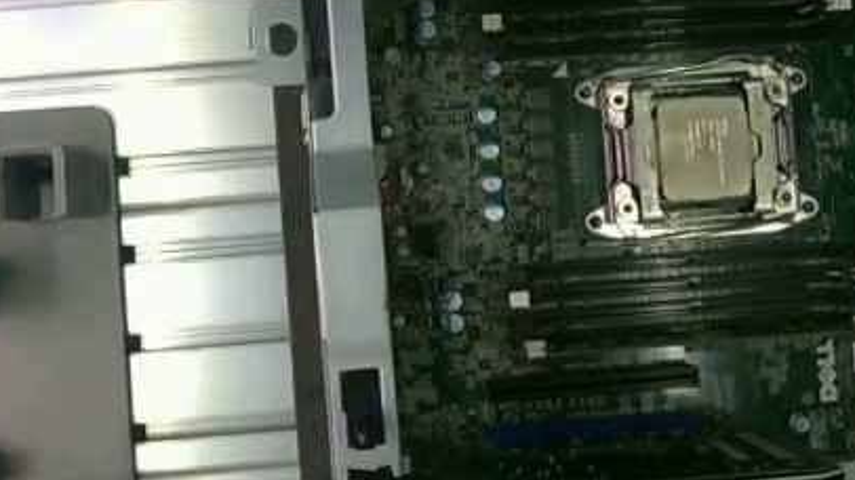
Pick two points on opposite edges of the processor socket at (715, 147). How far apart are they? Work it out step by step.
Actual size ≈ 8.3 cm
Opposite edges: (606, 156), (795, 141)
Size in the image = √((795 - 606)² + (156 - 141)²) = 190 px
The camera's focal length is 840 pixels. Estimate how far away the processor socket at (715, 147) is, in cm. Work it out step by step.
Distance from the camera = focal length · actual size / size in the image = 840 · 8.3 / 190 = 36.7 cm
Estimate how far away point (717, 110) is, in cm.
35.4
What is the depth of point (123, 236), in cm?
37.3
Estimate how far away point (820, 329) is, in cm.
35.6
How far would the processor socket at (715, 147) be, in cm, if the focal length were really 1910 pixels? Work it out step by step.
Distance from the camera = focal length · actual size / size in the image = 1910 · 8.3 / 190 = 83.4 cm
